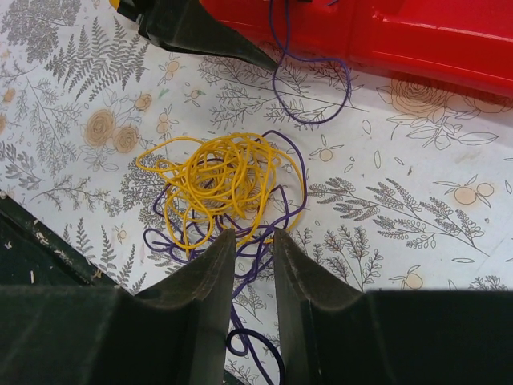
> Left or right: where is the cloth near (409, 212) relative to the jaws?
Right.
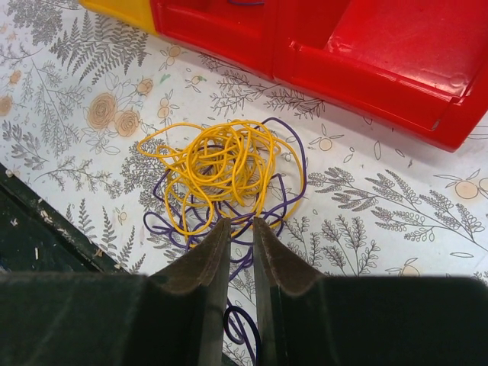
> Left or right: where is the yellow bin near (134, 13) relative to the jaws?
Left.
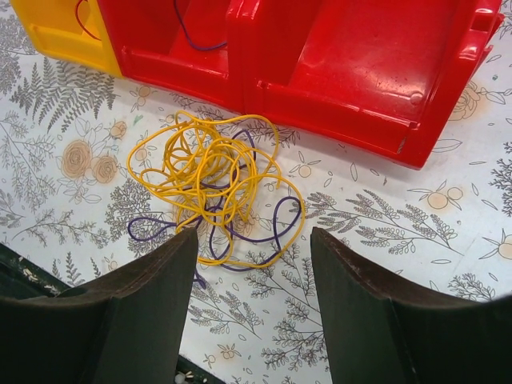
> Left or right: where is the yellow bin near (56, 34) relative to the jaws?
Left.
